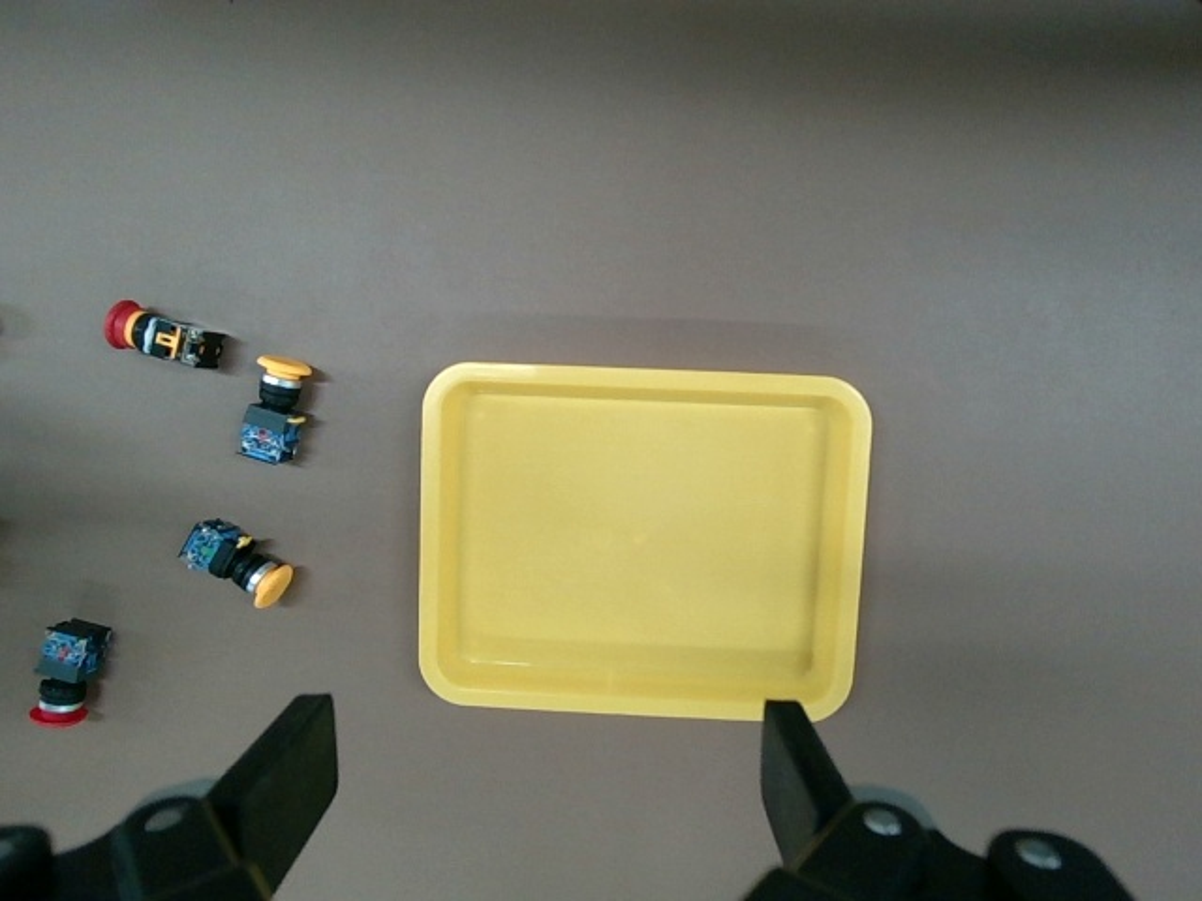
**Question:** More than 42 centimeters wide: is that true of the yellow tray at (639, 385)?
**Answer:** no

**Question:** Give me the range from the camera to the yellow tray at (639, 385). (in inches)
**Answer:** Estimated at 21 inches.

